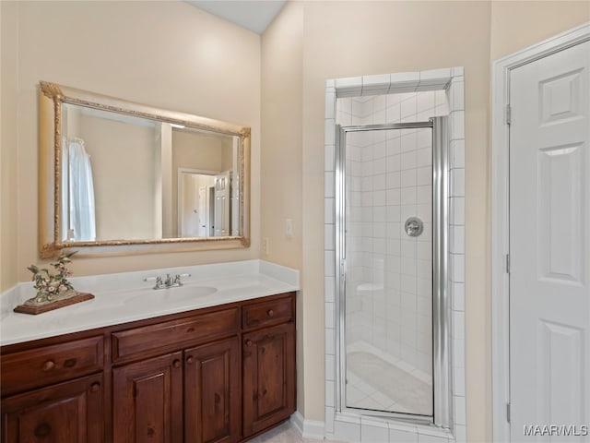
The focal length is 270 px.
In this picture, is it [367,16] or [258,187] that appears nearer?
[367,16]

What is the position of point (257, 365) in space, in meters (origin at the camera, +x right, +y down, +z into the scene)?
(-0.22, 0.84, 1.61)

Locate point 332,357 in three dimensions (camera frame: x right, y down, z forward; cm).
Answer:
(23, 83, 168)

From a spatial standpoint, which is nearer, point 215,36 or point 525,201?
point 525,201

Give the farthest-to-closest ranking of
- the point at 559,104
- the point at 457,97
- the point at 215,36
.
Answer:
the point at 215,36 > the point at 457,97 > the point at 559,104

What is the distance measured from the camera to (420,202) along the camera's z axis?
191 cm

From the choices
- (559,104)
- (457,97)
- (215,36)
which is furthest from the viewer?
(215,36)

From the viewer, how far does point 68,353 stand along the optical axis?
43.6 inches

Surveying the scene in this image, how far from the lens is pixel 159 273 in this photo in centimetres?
180

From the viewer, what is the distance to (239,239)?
2137mm

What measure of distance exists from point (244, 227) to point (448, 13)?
1851 mm

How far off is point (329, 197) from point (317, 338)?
878mm

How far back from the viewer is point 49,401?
1.08m

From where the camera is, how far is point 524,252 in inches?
55.1

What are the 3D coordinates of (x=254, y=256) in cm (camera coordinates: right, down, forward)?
(-32, 28, 222)

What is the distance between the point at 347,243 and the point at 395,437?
1184 millimetres

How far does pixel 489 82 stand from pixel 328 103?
0.88m

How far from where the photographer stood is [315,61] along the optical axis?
1.72m

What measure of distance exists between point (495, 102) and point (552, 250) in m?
0.80

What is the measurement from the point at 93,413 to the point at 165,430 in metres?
0.34

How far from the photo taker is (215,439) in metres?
1.46

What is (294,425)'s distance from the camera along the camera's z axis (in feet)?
5.82

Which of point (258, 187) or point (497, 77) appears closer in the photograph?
point (497, 77)
